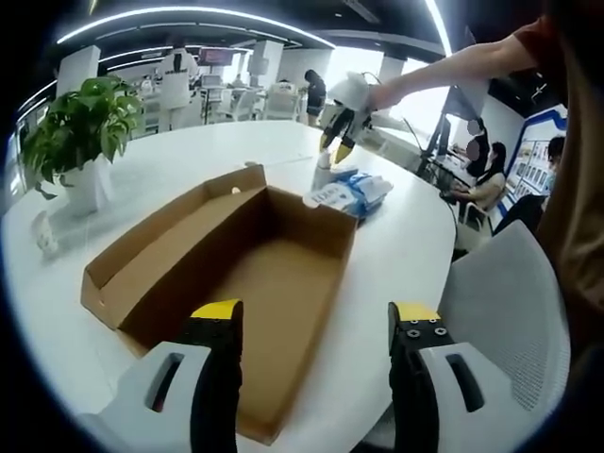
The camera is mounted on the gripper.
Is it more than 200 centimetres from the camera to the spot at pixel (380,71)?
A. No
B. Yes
B
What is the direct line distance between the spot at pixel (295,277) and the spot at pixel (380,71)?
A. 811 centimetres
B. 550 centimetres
B
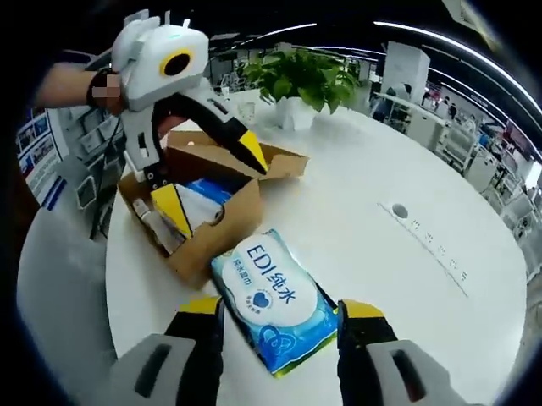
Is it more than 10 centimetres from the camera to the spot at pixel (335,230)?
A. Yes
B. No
A
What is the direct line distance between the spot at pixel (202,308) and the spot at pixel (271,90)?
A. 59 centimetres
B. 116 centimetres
A
